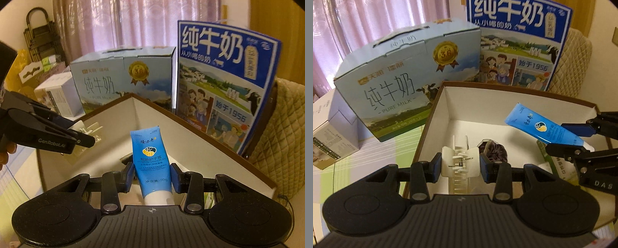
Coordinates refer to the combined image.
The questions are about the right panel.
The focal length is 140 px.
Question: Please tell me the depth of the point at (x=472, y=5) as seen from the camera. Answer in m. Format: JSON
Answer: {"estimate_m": 0.218}

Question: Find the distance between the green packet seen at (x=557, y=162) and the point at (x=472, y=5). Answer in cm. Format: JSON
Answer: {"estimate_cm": 36.2}

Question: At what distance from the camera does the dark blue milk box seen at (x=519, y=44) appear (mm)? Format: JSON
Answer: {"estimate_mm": 264}

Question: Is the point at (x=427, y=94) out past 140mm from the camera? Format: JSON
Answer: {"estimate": true}

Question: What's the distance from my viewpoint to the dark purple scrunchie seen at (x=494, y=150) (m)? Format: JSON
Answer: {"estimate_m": 0.251}

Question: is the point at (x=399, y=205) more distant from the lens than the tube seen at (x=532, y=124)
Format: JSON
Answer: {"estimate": false}

